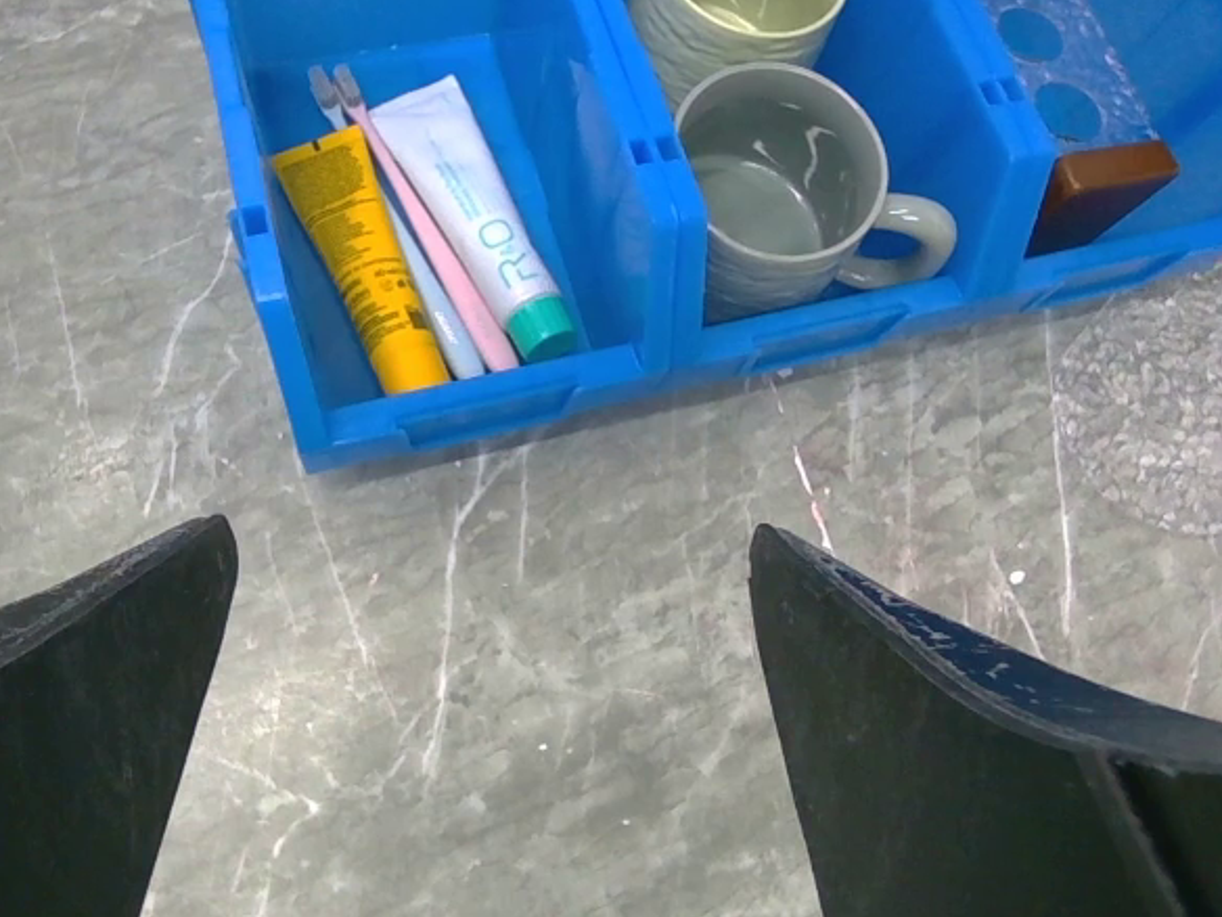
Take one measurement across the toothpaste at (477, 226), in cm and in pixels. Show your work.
Real size ≈ 3.4 cm
Edges: (451, 240), (516, 207)
Size in pixels = √((516 - 451)² + (240 - 207)²) = 73 px
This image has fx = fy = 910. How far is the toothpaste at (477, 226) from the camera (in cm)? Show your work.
Distance = focal length × real size / size in pixels = 910 × 3.4 / 73 = 42.4 cm
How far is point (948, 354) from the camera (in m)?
0.45
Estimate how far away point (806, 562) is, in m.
0.12
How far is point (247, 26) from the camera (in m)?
0.43
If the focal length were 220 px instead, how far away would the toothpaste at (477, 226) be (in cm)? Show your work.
Distance = focal length × real size / size in pixels = 220 × 3.4 / 73 = 10.2 cm
